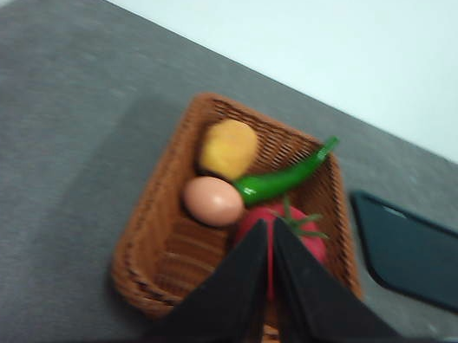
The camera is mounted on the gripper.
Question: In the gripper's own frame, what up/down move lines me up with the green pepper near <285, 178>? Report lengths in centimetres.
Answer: down: 13.2 centimetres

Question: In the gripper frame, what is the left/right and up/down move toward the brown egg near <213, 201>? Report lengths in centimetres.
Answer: left: 5.2 centimetres, down: 11.1 centimetres

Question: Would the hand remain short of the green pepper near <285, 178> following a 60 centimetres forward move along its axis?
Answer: no

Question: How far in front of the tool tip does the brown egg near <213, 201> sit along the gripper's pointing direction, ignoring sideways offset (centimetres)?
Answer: 21.0 centimetres

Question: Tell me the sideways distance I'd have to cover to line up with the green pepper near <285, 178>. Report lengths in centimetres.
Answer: right: 1.7 centimetres

